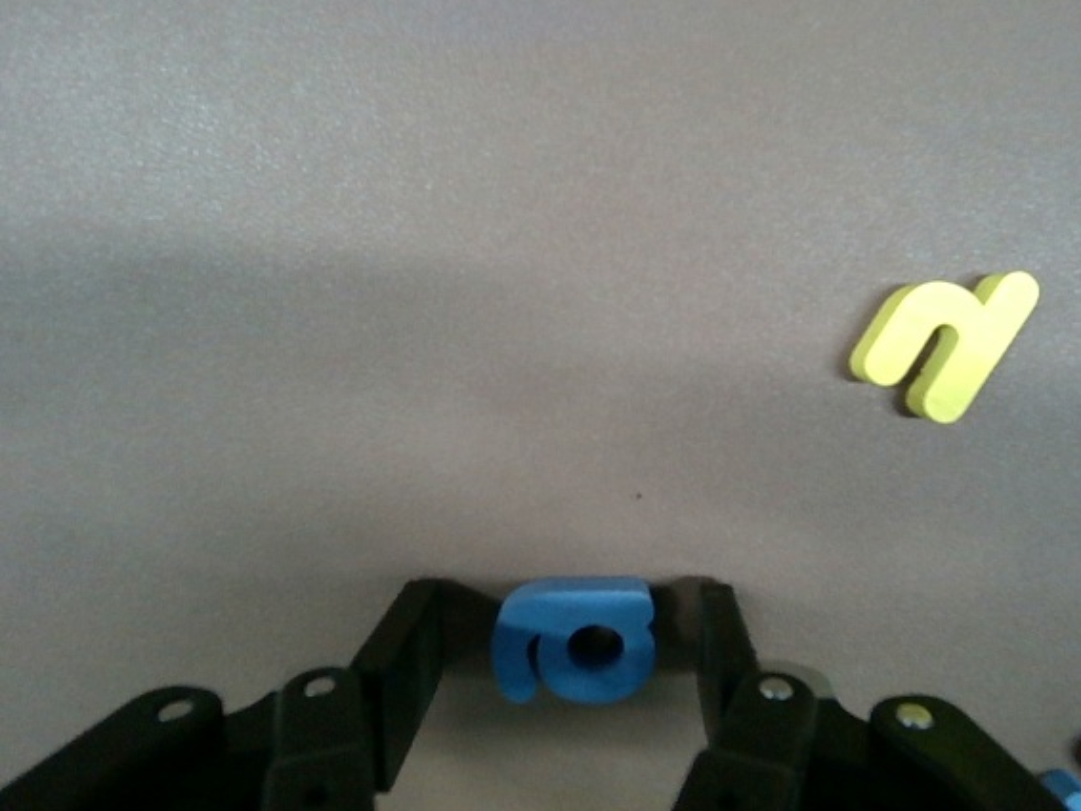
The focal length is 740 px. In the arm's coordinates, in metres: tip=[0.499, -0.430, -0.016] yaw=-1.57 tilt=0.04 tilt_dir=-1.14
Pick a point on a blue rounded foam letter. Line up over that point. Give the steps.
Blue rounded foam letter: at (549, 621)
Where the gripper would land: (570, 640)
Error right in the picture ≈ -0.004 m
Error up in the picture ≈ 0.012 m
Picture right, in the arm's axes = (cos(yaw), sin(yaw)) = (cos(-1.57), sin(-1.57)) = (0.001, -1.000)
Picture up, in the arm's axes = (-sin(yaw), cos(yaw)) = (1.000, 0.001)
Move = error right · picture right + error up · picture up = -0.004 · (0.001, -1.000) + 0.012 · (1.000, 0.001) = (0.012, 0.004) m
New position = tip + move = (0.499, -0.430) + (0.012, 0.004) = (0.511, -0.426) m
Distance to move = √(0.012² + 0.004²) = 0.013 m
Lined up before moving (within 0.02 m)? 0.013 < 0.02, so yes
